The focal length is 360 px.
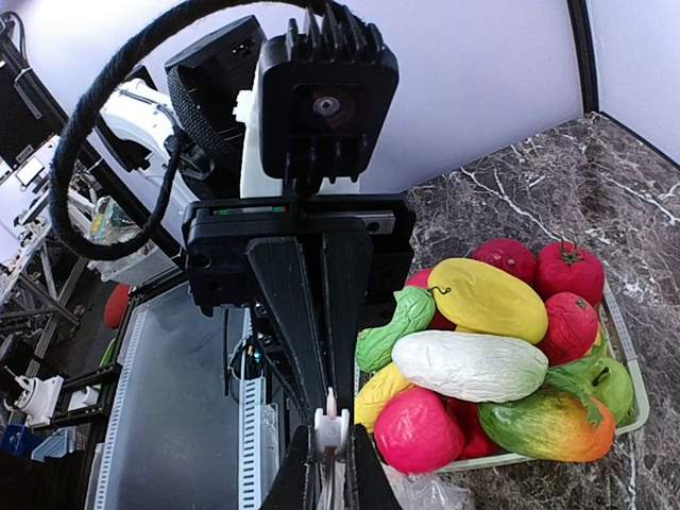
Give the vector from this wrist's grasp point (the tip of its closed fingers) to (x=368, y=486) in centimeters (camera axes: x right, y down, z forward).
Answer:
(0.7, -0.5, -3.0)

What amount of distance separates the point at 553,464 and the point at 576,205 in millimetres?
389

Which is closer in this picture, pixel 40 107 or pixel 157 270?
pixel 40 107

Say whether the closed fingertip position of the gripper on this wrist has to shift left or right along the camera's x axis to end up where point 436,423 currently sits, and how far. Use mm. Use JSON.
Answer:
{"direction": "right", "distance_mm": 82}

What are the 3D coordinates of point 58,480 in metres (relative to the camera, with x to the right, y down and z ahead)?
(-0.681, 0.565, 0.613)

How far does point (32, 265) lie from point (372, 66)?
13.345ft

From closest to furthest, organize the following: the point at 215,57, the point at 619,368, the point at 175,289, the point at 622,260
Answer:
the point at 215,57
the point at 619,368
the point at 622,260
the point at 175,289

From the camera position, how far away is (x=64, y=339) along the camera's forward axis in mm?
2728

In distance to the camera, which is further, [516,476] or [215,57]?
[516,476]

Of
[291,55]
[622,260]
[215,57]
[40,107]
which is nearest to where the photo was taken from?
[291,55]

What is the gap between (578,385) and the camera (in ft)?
0.680

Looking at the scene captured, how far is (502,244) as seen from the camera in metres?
0.335

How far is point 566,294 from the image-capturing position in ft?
0.894

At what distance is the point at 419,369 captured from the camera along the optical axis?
273 mm

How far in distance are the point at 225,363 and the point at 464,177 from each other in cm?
55.1

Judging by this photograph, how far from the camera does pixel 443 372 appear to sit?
0.260 meters

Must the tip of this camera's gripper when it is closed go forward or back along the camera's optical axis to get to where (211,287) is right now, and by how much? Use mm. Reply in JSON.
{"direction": "forward", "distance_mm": 64}

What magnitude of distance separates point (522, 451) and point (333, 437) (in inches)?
9.10

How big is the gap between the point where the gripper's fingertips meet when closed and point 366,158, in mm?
85

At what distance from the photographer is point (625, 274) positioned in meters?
0.374

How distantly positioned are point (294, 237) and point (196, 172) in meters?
0.155

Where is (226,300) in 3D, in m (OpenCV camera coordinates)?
(-0.048, 0.021, 0.164)

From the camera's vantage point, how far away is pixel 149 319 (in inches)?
32.02

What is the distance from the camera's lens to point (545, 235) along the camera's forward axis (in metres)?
0.479

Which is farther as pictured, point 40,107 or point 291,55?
point 40,107

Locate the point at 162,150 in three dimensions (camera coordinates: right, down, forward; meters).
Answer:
(-0.149, -0.093, 0.290)

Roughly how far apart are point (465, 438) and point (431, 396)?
0.061 meters
